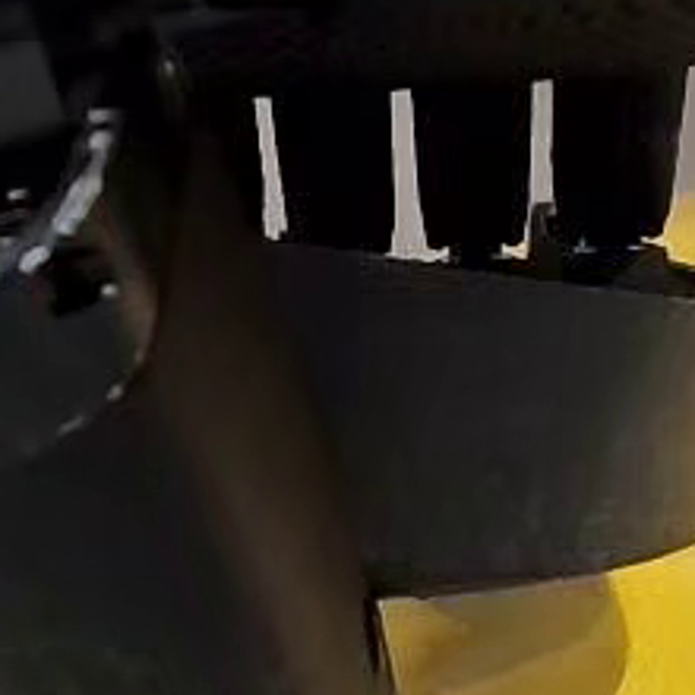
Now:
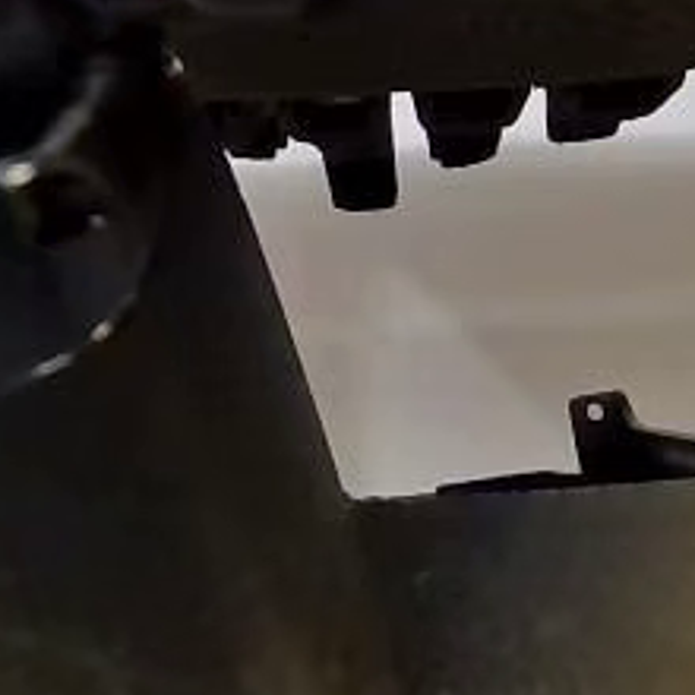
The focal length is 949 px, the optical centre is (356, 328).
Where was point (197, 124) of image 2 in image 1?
on the gripper
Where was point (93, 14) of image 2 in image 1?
on the gripper
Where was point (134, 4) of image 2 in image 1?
on the gripper
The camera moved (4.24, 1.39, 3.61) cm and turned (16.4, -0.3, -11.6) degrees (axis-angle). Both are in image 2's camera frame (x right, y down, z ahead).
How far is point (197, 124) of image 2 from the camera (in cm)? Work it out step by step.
Match in image 1: it moves with the camera, so can't triangulate
Estimated depth ≈ 6.3 cm
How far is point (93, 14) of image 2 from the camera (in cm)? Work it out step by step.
Match in image 1: it moves with the camera, so can't triangulate
Estimated depth ≈ 6.1 cm
